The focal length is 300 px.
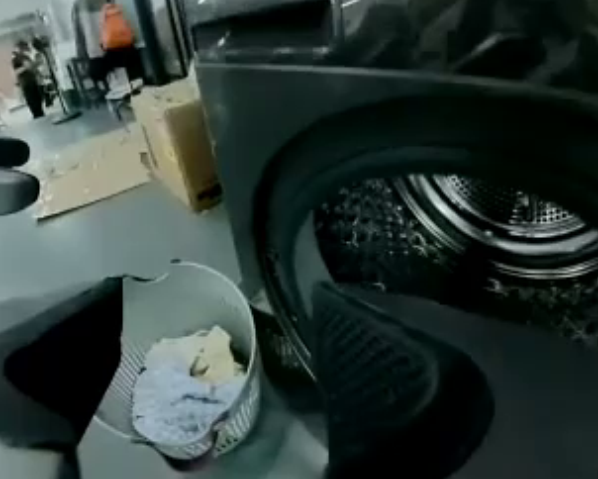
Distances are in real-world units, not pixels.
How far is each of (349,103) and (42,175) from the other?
2.384m

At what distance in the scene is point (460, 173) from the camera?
0.177 m

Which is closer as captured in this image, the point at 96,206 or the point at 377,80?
the point at 377,80

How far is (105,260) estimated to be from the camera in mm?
1040

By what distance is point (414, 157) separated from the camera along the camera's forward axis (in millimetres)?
184

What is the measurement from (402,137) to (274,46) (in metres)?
0.112

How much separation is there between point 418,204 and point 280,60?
0.611 metres

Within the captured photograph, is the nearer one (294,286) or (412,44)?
(412,44)

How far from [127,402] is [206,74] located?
68.3 cm

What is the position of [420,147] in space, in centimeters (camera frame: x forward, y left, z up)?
(17.6, -7.5, 5.1)

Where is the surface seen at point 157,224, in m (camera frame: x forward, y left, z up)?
(1.200, 0.596, 0.040)

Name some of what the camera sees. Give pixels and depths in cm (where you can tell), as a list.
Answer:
- basket (179, 384): 58.4 cm
- drum (515, 226)

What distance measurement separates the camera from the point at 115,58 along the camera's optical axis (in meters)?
2.274

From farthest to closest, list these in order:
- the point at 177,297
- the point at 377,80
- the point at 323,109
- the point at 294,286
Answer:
the point at 177,297
the point at 294,286
the point at 323,109
the point at 377,80

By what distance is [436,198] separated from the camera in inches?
27.87

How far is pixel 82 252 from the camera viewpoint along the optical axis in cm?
106.6

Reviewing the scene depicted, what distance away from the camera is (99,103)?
3.237 metres

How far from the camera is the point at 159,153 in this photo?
1204 millimetres
